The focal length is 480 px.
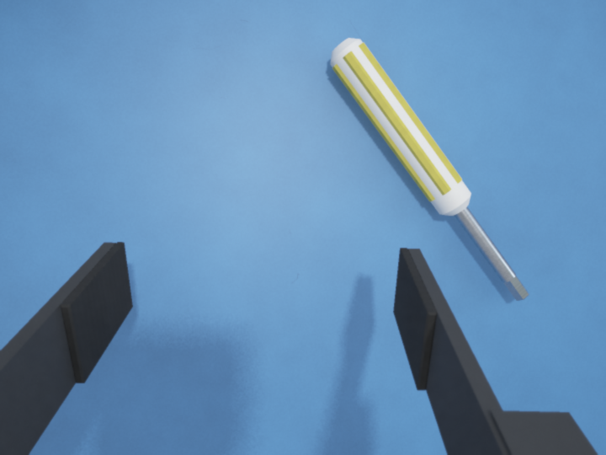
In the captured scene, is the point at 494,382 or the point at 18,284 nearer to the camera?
the point at 18,284

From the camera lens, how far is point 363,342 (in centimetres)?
19.6

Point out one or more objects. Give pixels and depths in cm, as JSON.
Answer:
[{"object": "screwdriver", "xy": [416, 148], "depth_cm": 18.3}]

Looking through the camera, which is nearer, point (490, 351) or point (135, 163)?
point (135, 163)

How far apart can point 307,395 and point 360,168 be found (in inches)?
3.67

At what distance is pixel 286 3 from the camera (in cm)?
19.1

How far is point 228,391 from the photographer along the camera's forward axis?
0.616ft

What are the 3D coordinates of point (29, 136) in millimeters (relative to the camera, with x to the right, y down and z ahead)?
(-100, -33, 177)

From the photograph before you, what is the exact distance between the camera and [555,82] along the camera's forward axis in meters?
0.208

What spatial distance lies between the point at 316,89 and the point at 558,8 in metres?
0.114

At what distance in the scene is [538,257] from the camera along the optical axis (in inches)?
8.16

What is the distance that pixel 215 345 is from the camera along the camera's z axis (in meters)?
0.187

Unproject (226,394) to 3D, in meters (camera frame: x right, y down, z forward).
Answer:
(-0.030, 0.065, 0.188)

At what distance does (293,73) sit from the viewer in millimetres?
191

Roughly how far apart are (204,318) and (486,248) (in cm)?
11.5

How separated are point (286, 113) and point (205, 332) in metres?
0.091

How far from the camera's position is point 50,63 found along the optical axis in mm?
178
